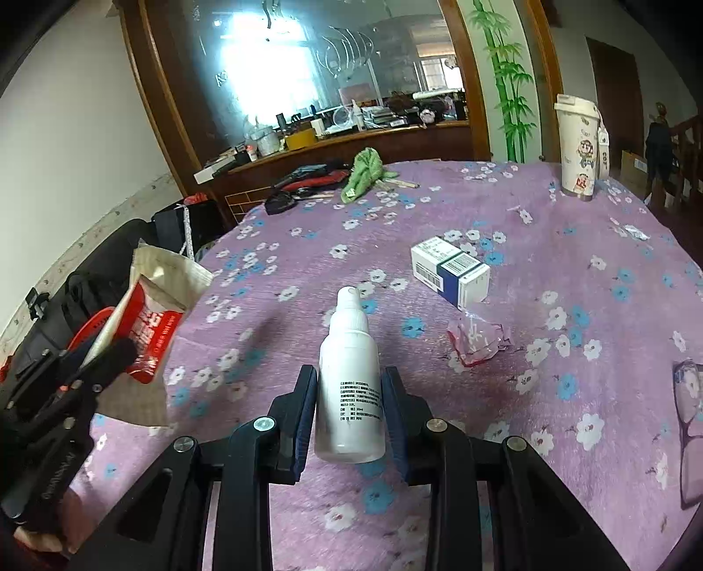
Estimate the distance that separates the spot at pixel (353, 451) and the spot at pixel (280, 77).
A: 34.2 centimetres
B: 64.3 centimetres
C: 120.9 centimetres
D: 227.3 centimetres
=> C
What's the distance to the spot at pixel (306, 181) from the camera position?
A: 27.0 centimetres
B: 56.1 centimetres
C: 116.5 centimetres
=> B
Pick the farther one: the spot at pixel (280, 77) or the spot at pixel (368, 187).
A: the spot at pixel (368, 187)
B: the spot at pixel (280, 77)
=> B
